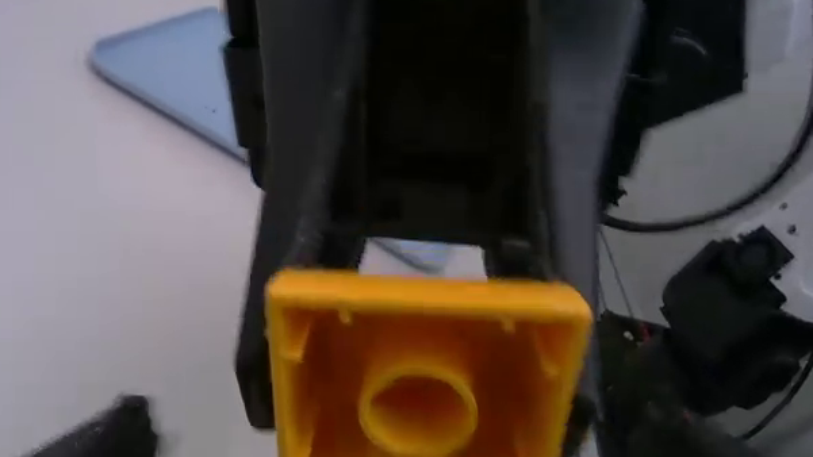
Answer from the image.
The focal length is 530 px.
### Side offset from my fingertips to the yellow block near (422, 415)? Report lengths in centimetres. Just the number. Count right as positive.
0.3

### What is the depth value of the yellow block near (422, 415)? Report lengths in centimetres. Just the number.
5.5

